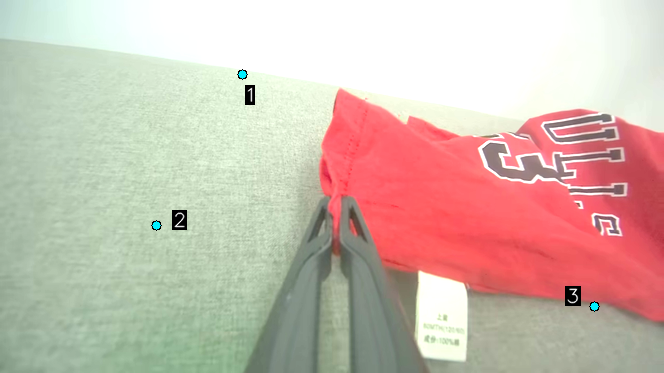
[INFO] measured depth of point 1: 25.8 centimetres.
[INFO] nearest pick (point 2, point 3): Point 2.
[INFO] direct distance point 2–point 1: 20.3 centimetres.
